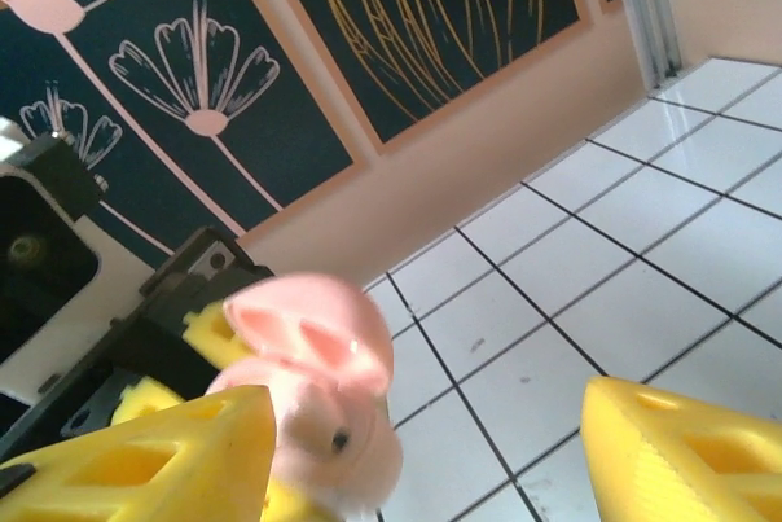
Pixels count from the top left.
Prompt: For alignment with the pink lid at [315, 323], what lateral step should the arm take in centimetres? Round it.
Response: For the pink lid at [315, 323]: 2 centimetres left.

